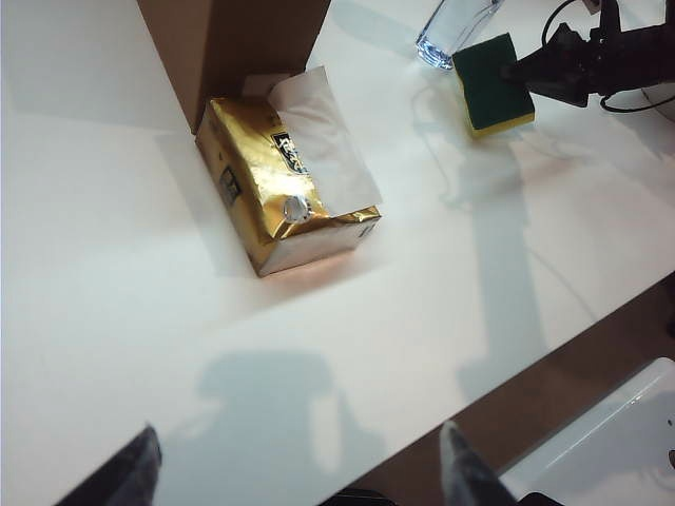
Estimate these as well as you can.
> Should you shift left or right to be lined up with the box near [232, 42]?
left
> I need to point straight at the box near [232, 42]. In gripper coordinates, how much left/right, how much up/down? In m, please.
0.076 metres to the left, 0.045 metres up
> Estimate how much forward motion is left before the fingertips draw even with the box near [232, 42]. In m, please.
0.310 metres
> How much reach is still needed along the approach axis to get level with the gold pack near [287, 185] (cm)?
27.2 centimetres
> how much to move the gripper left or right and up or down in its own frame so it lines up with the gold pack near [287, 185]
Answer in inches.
1.5 inches to the left, 1.9 inches down
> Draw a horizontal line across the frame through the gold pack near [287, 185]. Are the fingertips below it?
yes
